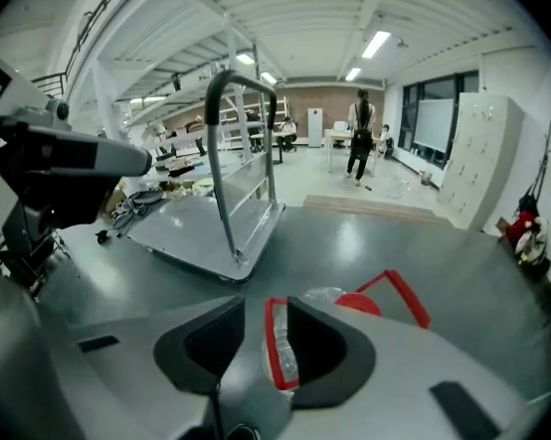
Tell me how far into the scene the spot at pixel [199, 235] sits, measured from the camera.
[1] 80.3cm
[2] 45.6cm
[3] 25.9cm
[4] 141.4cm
[1]

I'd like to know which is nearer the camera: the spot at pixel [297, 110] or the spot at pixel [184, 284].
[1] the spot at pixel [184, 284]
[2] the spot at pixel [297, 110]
[1]

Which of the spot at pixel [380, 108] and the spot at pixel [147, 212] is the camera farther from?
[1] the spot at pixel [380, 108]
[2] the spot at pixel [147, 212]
[1]

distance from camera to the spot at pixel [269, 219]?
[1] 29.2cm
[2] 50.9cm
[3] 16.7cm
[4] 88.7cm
[4]

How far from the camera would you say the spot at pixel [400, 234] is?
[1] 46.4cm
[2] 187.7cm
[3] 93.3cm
[3]

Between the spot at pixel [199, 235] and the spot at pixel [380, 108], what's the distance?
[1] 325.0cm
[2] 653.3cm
[2]

